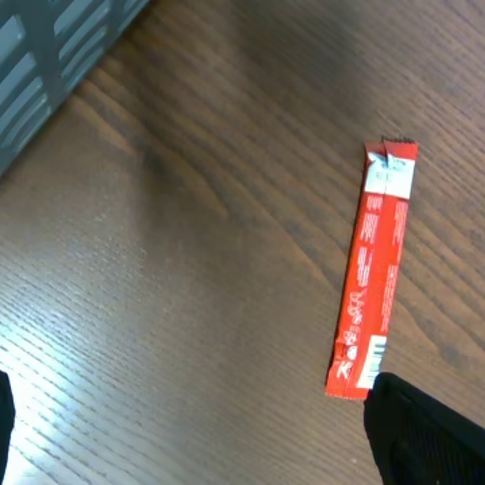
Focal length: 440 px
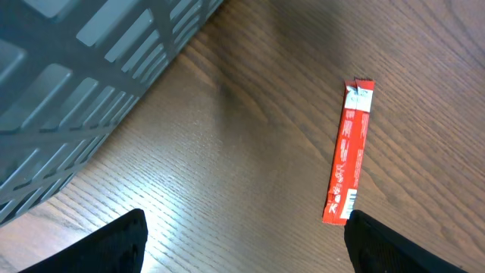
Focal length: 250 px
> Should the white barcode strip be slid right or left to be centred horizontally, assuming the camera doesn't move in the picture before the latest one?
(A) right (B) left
B
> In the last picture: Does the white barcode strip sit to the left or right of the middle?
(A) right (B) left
A
